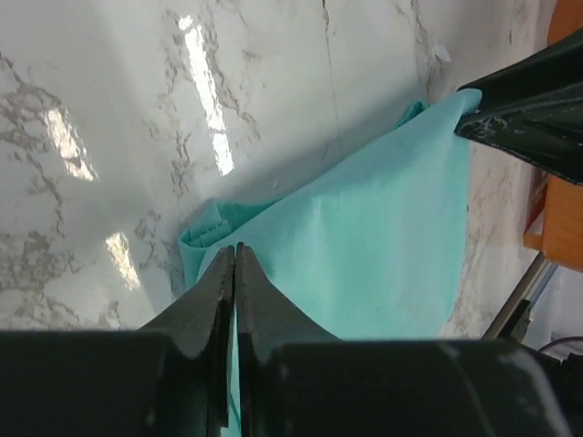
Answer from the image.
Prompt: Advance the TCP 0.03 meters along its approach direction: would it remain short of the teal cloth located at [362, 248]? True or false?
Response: true

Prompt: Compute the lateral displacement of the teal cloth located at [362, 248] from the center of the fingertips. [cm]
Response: right 6.8 centimeters

